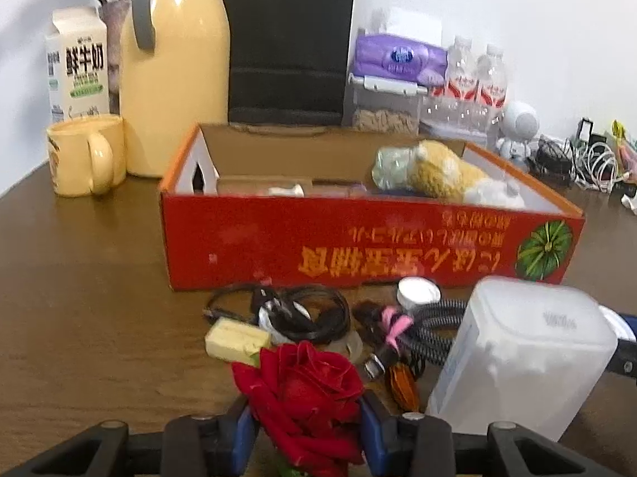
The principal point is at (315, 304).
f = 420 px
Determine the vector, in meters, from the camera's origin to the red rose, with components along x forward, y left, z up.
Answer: [0.133, 0.003, -0.031]
